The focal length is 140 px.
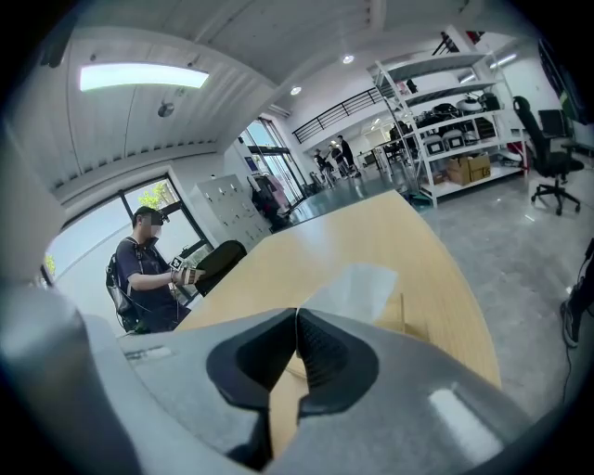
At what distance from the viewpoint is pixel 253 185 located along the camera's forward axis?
2912mm

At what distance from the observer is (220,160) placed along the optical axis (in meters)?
2.505

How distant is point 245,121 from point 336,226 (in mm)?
2632

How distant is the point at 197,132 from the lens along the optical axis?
5.643 ft

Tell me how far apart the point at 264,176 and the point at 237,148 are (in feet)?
3.392

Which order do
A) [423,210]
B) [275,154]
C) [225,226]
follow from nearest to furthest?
1. [423,210]
2. [225,226]
3. [275,154]

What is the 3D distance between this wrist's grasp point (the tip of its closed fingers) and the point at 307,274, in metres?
0.333

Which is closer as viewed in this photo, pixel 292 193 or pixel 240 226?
pixel 240 226

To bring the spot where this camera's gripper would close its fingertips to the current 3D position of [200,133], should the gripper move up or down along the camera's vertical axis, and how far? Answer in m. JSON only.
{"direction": "up", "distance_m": 1.853}

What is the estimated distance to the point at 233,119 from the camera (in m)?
1.954

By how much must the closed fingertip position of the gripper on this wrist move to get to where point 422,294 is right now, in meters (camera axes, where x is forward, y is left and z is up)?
(0.061, -0.201, -0.039)

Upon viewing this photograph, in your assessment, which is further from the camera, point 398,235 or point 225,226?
point 225,226

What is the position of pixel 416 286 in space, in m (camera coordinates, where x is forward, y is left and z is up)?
(0.187, -0.196, -0.084)

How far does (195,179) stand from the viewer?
2.002m

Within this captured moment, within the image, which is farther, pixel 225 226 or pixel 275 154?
pixel 275 154

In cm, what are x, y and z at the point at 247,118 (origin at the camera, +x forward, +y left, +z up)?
(190.6, 90.0, 204.3)

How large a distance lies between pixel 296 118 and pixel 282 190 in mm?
3085

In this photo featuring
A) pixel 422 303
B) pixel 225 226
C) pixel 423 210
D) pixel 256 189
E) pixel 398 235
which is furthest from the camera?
pixel 256 189

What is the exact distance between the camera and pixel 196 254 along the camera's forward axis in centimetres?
205.4

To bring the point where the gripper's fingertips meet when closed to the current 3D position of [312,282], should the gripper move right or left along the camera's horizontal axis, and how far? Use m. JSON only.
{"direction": "right", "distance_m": 0.043}

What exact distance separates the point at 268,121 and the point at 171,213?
187.35 inches

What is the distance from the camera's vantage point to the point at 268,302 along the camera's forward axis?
394mm

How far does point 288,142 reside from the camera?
4521mm

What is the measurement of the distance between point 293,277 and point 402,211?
43.6 centimetres

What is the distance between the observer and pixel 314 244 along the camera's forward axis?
60.0 centimetres

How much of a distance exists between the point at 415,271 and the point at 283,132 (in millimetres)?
5731

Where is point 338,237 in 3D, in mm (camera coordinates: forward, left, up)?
(533, -152, -7)
